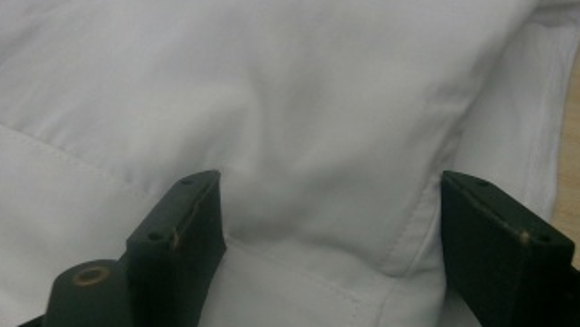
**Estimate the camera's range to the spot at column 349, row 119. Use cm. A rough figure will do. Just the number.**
10

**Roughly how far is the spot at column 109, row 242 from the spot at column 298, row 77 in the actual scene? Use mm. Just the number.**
65

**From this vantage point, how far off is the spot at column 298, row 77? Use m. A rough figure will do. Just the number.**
0.11

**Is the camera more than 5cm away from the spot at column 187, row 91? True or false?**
true

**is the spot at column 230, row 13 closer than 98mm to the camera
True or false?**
false

